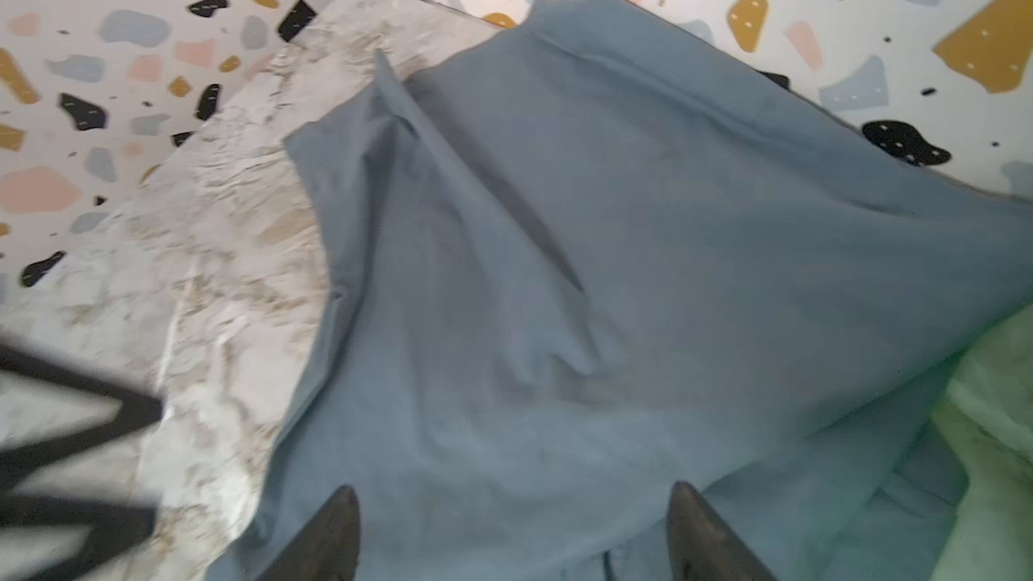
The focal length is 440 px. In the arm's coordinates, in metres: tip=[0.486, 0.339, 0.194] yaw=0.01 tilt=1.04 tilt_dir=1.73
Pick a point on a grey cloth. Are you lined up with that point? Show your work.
Grey cloth: pixel (652, 286)
Going straight down, the gripper lands at: (590, 527)
Gap right in the picture ~ 0.052 m
Gap up in the picture ~ 0.123 m
Picture right, in the arm's axes = (cos(yaw), sin(yaw)) = (cos(0.01), sin(0.01)) = (1.000, 0.010)
Picture up, in the arm's axes = (-sin(yaw), cos(yaw)) = (-0.010, 1.000)
Move = gap right * picture right + gap up * picture up = 0.052 * (1.000, 0.010) + 0.123 * (-0.010, 1.000) = (0.051, 0.124) m
Target = tip + move = (0.486, 0.339) + (0.051, 0.124) = (0.537, 0.463) m
Length of the move = sqrt(0.051**2 + 0.124**2) = 0.134 m
Lined up (within 0.02 m)? 0.134 >= 0.02, so no
